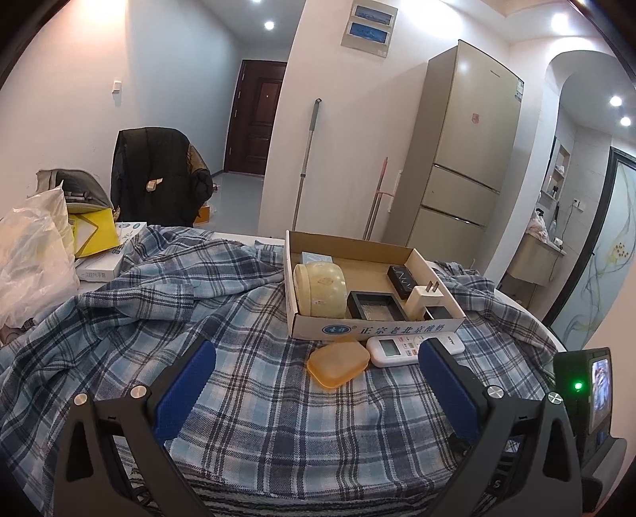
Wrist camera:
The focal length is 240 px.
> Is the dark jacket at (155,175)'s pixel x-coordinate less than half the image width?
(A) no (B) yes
(B) yes
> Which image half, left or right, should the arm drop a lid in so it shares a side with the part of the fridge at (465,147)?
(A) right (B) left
(A) right
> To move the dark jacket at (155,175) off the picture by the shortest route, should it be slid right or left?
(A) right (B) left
(B) left
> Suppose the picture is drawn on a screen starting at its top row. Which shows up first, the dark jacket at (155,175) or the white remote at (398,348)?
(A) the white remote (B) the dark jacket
(B) the dark jacket
